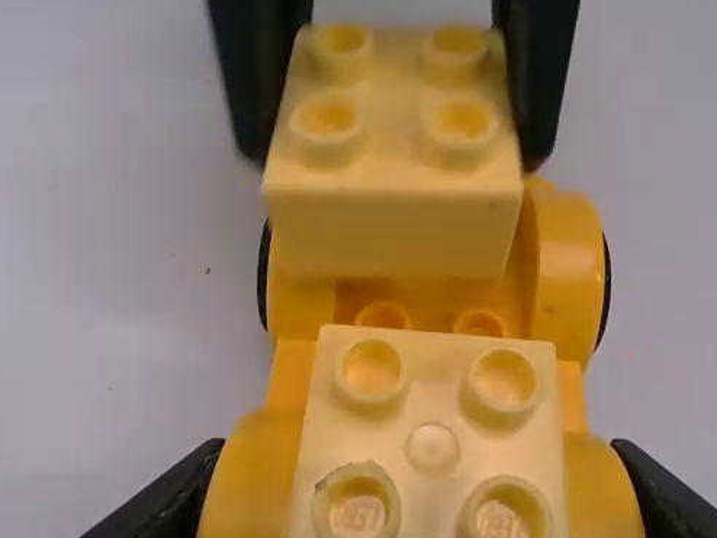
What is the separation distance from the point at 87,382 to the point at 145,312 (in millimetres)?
17

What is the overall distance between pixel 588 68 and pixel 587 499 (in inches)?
5.44

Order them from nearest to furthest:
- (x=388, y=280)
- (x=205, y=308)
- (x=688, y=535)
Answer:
(x=688, y=535), (x=388, y=280), (x=205, y=308)

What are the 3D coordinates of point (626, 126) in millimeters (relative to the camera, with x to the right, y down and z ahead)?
(74, -40, 151)

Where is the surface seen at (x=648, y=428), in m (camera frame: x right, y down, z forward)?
(0.057, 0.031, 0.106)

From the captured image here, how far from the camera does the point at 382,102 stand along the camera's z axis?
7.9cm

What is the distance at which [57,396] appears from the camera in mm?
113

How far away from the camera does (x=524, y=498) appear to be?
0.198 feet

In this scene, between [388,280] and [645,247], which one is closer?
[388,280]

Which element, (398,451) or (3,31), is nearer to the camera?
(398,451)

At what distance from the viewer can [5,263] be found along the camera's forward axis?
13.1 cm

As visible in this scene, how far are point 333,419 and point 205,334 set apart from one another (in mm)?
59

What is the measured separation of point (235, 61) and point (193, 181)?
7.2 centimetres

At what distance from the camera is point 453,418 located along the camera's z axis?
0.222ft

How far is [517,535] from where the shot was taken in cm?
6.0

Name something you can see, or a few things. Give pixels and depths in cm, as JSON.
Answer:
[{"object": "studded block", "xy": [433, 454], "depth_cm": 6.5}, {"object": "yellow brick", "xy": [433, 415], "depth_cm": 6.8}]

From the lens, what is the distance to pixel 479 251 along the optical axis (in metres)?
0.078

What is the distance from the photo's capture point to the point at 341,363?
0.233ft
